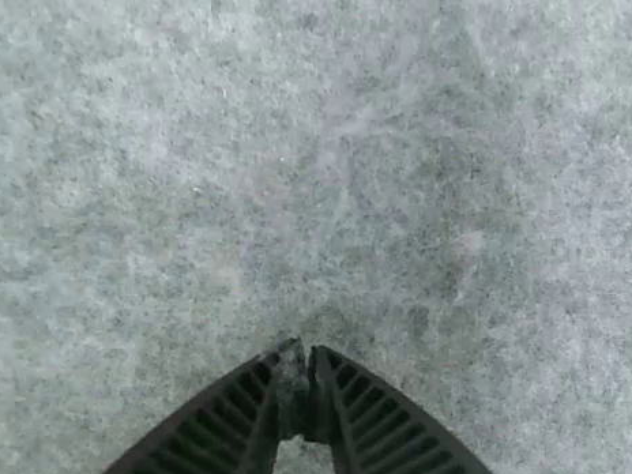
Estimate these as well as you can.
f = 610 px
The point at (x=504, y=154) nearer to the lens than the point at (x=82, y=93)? No.
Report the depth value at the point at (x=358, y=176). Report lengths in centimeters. 15.6cm.
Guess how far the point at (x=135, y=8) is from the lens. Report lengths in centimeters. 14.9cm.
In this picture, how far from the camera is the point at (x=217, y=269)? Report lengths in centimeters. 14.4cm.
